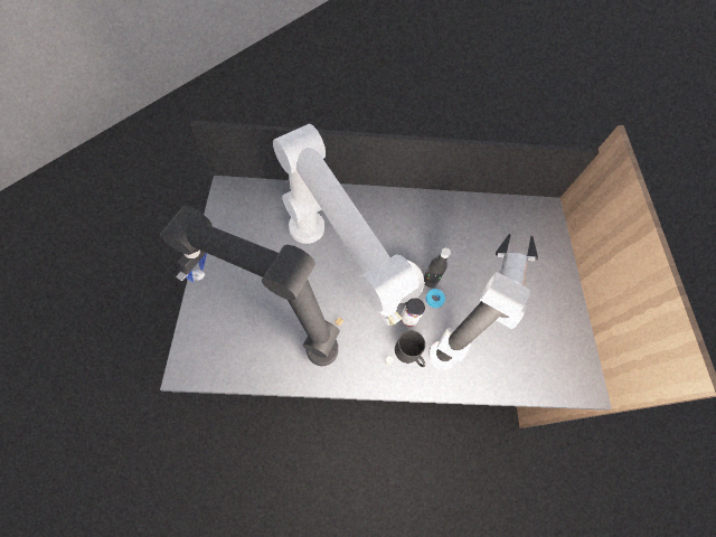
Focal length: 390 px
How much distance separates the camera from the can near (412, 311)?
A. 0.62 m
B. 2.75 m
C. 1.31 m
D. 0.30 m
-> C.
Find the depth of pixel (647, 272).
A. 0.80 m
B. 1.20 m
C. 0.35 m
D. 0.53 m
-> B.
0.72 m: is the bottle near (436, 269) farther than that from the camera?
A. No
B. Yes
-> B.
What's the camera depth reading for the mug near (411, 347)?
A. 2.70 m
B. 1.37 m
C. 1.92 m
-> B.
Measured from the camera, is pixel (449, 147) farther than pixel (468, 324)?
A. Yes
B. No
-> A.
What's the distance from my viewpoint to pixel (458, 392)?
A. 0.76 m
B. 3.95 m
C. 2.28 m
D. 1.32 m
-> D.
